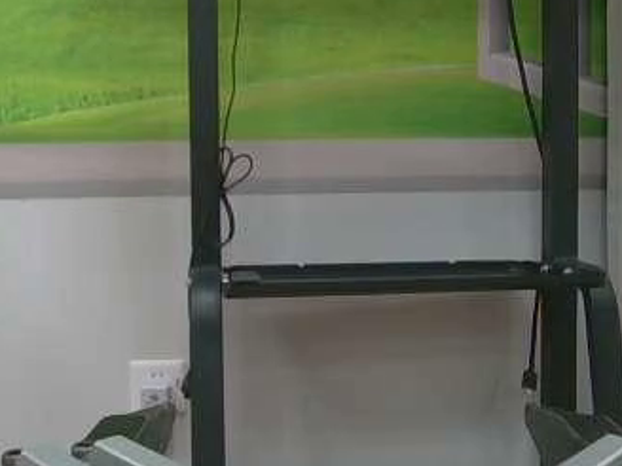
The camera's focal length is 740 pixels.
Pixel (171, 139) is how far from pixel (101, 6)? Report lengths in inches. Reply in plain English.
About 8.8 in.
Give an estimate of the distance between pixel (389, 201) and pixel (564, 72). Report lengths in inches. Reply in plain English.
Around 12.6 in.
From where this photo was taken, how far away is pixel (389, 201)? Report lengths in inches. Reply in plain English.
Estimated at 46.4 in.
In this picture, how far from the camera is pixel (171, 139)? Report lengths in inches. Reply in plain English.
45.1 in, roughly.
